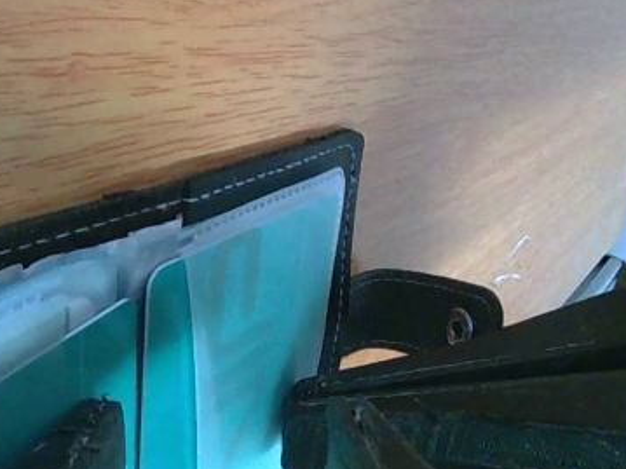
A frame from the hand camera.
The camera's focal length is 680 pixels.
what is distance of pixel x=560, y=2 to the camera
26.0 centimetres or so.
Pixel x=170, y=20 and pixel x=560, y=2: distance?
It's about 20.7 centimetres.
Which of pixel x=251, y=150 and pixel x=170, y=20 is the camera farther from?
Pixel x=251, y=150 is deeper.
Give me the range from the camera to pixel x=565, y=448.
The camera is 12.1 centimetres from pixel x=565, y=448.
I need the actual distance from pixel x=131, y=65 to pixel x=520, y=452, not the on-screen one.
My estimate is 9.1 centimetres.
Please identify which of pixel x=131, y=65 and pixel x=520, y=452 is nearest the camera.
Pixel x=131, y=65 is in front.
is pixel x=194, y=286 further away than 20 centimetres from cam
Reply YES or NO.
NO
